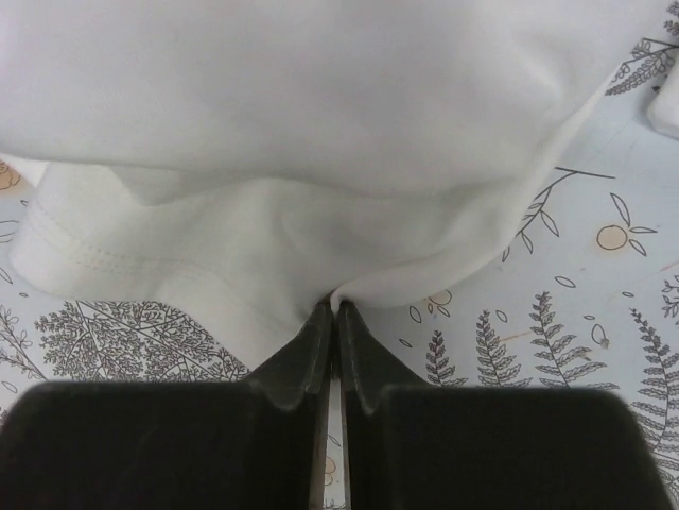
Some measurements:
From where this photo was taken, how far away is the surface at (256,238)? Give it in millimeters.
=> 141 mm
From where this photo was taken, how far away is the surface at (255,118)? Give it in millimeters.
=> 80 mm
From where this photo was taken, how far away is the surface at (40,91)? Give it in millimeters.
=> 73 mm
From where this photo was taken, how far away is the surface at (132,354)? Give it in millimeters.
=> 177 mm
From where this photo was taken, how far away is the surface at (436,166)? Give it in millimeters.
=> 94 mm
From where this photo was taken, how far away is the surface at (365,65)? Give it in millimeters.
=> 81 mm
